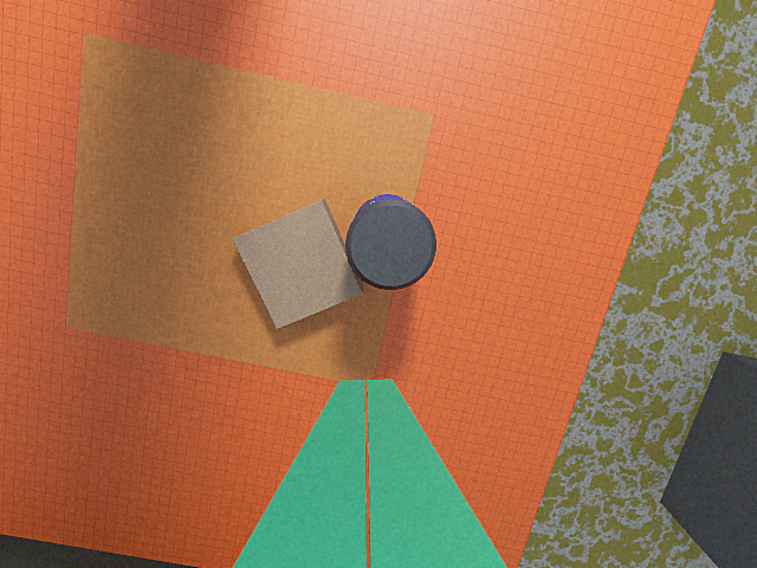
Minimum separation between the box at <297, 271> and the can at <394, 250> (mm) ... 11
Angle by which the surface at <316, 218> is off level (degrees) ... 0
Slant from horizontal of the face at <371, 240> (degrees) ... 0
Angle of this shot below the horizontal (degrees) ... 77
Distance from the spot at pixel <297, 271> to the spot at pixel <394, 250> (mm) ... 130
